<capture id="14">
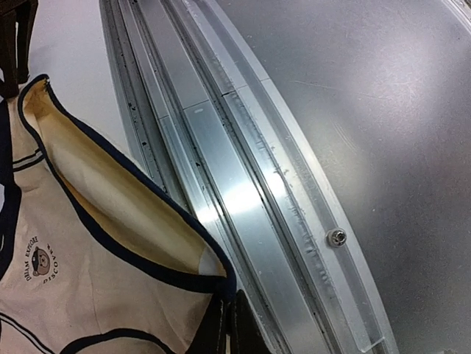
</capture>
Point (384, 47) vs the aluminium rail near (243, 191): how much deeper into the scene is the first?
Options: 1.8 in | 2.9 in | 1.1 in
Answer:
1.8 in
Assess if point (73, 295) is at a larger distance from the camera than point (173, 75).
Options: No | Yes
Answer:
No
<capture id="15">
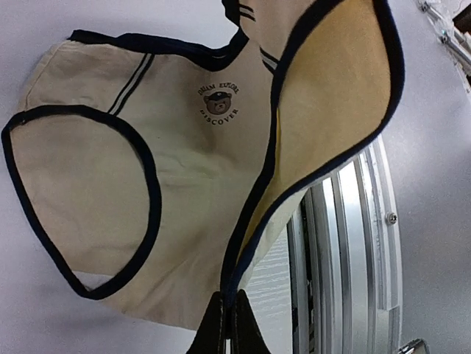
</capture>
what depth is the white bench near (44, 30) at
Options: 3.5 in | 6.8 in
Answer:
6.8 in
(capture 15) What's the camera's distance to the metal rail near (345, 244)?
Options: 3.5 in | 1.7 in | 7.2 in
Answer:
7.2 in
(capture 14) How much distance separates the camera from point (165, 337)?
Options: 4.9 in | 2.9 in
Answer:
4.9 in
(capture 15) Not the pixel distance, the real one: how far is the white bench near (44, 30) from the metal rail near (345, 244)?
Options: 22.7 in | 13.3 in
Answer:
13.3 in
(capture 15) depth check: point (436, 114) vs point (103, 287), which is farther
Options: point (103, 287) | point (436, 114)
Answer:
point (436, 114)
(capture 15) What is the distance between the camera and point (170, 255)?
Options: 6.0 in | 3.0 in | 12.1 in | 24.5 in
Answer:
6.0 in
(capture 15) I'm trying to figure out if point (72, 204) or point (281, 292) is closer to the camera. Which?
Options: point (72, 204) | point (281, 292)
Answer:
point (72, 204)
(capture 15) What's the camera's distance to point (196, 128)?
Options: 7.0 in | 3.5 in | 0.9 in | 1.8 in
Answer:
7.0 in
